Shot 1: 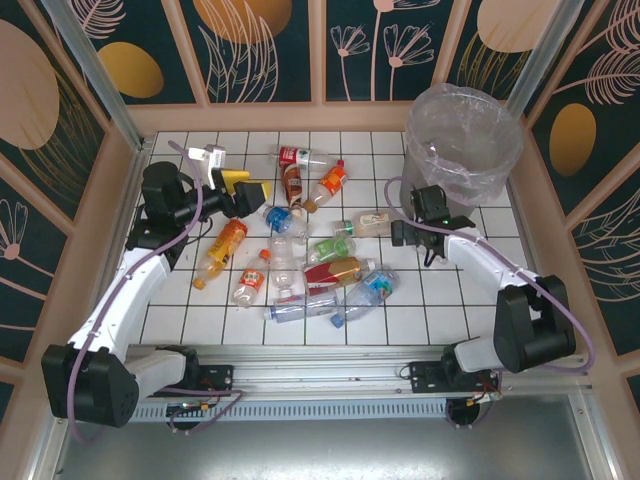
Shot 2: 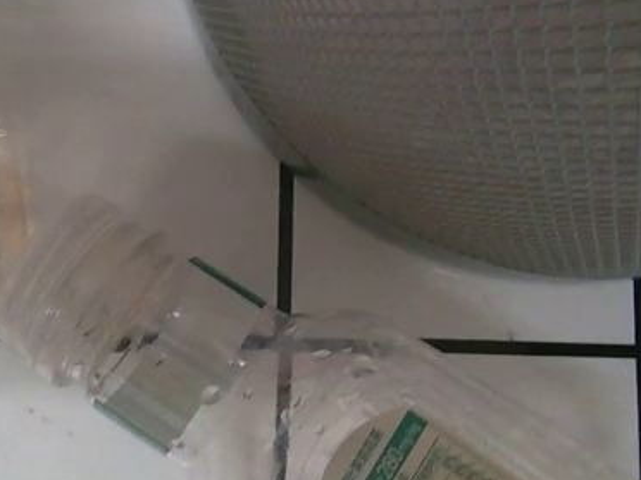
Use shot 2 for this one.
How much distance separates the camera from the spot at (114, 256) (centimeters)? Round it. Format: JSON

{"result_cm": 14}

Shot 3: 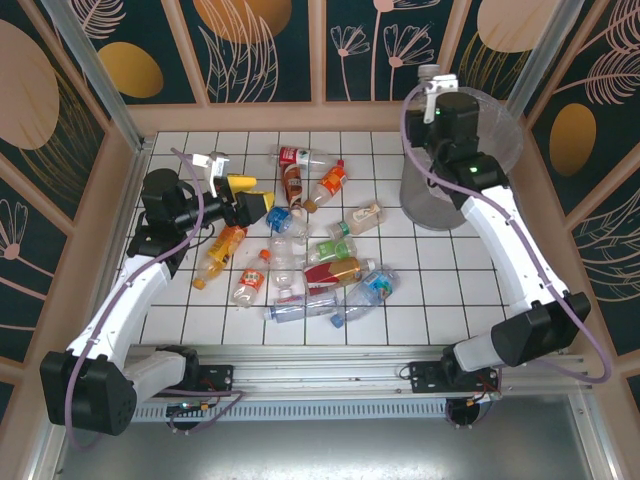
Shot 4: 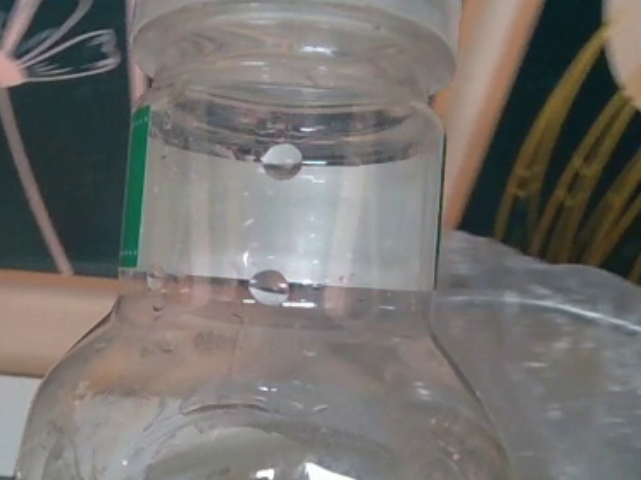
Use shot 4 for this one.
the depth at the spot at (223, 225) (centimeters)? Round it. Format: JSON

{"result_cm": 8}

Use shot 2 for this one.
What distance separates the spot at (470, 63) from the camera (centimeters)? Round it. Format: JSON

{"result_cm": 10}

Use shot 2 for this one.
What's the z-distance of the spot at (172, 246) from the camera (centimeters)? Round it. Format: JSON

{"result_cm": 18}

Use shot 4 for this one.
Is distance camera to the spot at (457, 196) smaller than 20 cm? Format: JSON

{"result": false}

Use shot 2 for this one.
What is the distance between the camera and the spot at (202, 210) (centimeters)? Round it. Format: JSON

{"result_cm": 18}

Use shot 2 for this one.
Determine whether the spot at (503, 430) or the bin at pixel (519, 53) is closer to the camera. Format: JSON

{"result": "bin at pixel (519, 53)"}

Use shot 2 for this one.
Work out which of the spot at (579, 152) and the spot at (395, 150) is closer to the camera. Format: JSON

{"result": "spot at (579, 152)"}

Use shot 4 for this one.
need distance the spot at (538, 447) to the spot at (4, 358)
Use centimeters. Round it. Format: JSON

{"result_cm": 44}

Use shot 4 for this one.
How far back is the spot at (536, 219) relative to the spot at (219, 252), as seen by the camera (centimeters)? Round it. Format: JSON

{"result_cm": 42}

